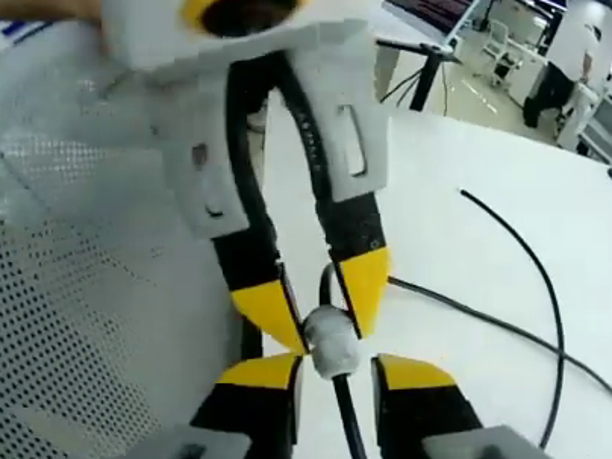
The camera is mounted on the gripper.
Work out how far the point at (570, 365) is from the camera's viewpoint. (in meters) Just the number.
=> 0.234
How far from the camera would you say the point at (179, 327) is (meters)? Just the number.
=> 0.239
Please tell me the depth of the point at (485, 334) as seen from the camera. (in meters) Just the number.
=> 0.263
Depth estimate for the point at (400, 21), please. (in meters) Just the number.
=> 0.552
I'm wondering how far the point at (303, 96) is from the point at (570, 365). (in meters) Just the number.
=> 0.370
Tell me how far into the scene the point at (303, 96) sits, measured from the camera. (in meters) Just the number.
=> 0.101
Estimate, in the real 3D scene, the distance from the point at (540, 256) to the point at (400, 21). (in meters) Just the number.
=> 0.538
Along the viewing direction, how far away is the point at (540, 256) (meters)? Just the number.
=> 0.346
